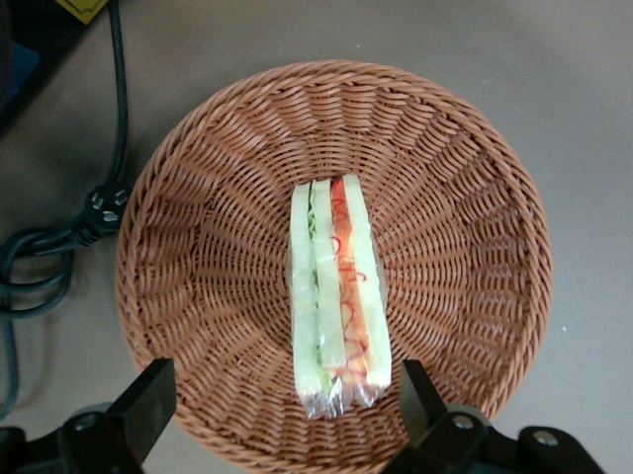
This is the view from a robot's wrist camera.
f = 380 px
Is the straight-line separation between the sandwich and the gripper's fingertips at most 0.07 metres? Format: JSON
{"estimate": true}
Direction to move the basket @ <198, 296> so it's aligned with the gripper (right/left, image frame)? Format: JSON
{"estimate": "right"}
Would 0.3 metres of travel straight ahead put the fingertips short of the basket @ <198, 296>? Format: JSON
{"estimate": false}
